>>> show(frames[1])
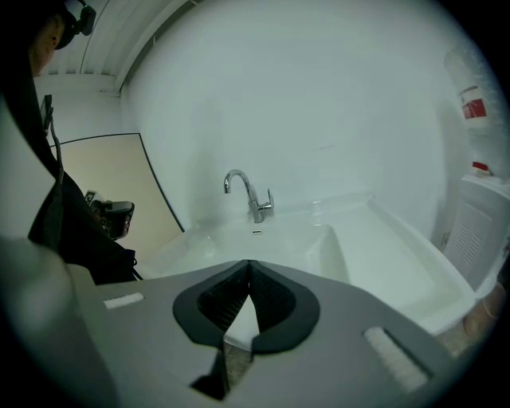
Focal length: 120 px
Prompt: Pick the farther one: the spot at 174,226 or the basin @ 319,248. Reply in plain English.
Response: The spot at 174,226 sits farther back.

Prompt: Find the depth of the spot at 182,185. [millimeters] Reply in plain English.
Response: It's 800 millimeters away.

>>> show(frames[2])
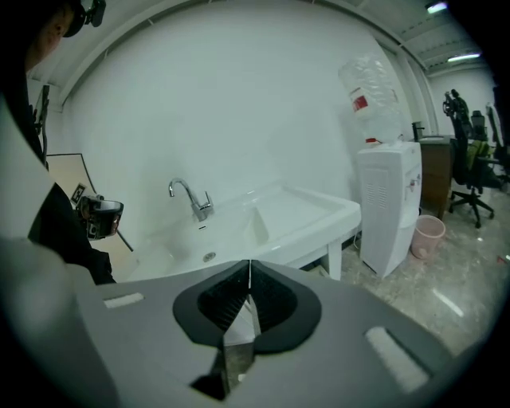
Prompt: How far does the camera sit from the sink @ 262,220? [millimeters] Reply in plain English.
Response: Maybe 436 millimeters.

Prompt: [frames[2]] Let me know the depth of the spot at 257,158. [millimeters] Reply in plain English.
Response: I'd say 659 millimeters.

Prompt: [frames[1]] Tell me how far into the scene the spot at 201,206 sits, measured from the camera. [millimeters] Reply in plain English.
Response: That's 790 millimeters.

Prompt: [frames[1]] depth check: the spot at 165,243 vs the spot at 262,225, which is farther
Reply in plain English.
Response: The spot at 165,243 sits farther back.

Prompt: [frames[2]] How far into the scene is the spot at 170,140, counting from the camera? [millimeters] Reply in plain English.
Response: Around 583 millimeters.

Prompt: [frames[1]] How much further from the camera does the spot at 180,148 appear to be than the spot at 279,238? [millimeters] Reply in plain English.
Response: 206 millimeters more distance.

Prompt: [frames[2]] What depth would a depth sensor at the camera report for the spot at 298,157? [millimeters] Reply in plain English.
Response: Estimated at 675 millimeters.

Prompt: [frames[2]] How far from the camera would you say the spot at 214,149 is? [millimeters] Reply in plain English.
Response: Somewhere near 625 millimeters.

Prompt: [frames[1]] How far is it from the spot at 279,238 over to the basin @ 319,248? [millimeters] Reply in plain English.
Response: Roughly 165 millimeters.

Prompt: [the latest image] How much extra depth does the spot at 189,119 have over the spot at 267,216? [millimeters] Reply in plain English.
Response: 120 millimeters farther.

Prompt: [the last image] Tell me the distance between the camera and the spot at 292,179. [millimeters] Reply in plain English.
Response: Maybe 707 millimeters.

